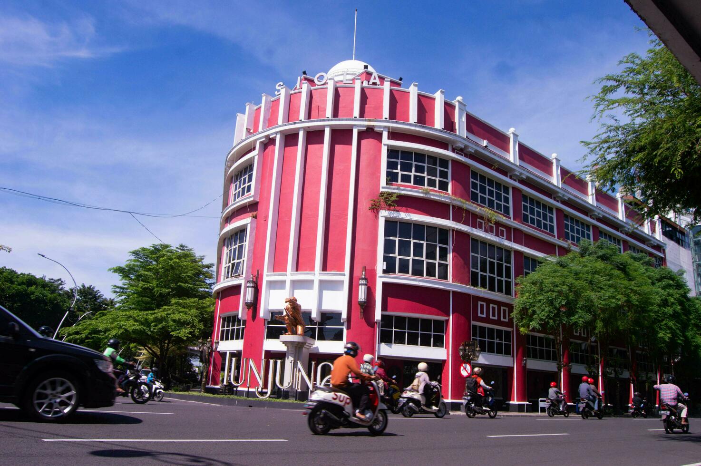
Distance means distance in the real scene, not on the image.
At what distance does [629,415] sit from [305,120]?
25157 mm

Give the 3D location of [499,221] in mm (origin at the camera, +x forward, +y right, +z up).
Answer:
(30578, 8022, 603)

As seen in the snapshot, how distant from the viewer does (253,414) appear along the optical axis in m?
14.6

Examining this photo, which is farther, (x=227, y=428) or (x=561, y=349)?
(x=561, y=349)

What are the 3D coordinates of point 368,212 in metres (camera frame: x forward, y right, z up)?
(26.52, 0.86, 0.97)

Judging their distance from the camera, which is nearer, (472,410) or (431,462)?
(431,462)

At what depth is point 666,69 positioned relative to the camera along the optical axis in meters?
11.6

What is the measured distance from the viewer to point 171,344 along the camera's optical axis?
39406mm

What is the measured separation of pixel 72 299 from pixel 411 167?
58.3 meters

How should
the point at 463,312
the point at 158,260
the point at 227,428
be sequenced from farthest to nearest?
the point at 158,260
the point at 463,312
the point at 227,428

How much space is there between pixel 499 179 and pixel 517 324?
7925 millimetres

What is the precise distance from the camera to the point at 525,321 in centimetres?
2859

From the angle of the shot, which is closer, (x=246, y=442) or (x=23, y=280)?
(x=246, y=442)

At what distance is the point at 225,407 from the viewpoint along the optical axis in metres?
17.4

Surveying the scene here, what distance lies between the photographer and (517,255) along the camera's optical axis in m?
31.7

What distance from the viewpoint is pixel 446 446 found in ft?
31.1

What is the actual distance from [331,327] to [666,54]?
58.4ft

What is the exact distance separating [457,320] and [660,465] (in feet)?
58.4

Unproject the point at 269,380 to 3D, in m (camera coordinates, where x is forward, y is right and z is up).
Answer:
(25.58, -3.66, -6.67)

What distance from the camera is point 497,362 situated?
2852 centimetres

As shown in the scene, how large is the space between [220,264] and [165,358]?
12.0 m

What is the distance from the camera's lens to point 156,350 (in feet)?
139

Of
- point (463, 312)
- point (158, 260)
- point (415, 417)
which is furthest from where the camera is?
point (158, 260)
